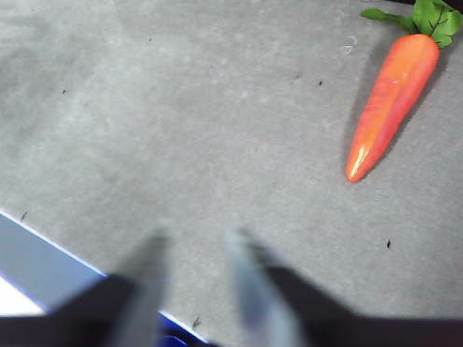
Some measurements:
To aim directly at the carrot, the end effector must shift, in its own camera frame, up.
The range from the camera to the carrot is 37.5 centimetres.
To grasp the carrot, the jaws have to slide right.
